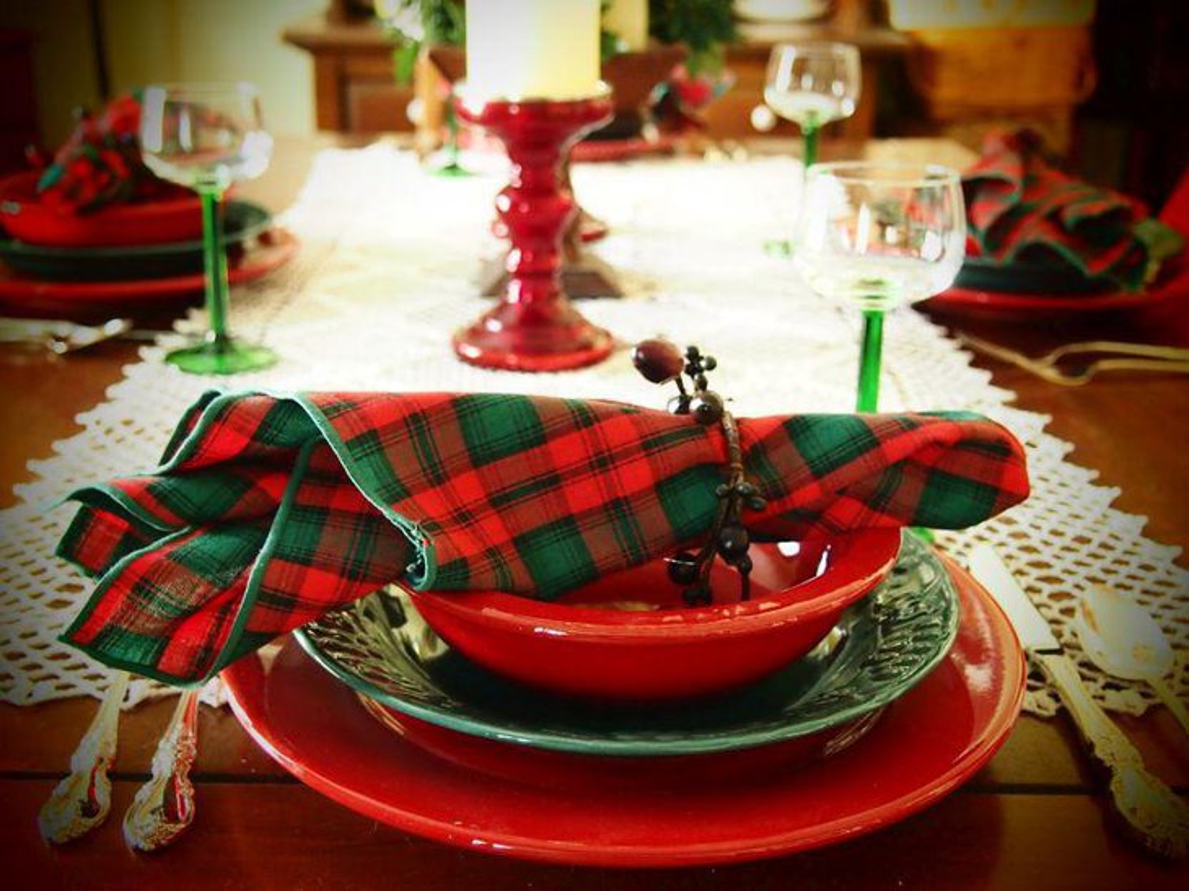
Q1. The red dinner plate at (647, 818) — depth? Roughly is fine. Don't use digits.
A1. sixty-three centimetres

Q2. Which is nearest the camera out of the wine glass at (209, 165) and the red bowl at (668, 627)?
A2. the red bowl

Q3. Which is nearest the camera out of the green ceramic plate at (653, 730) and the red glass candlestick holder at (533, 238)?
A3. the green ceramic plate

